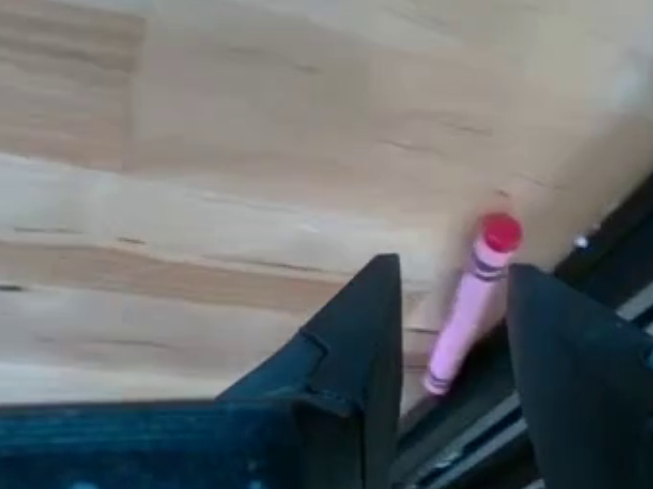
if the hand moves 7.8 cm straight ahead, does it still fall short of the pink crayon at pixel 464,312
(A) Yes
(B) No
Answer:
B
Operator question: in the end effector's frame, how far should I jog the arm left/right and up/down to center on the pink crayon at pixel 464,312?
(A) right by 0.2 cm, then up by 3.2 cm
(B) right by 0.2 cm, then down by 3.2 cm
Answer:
B
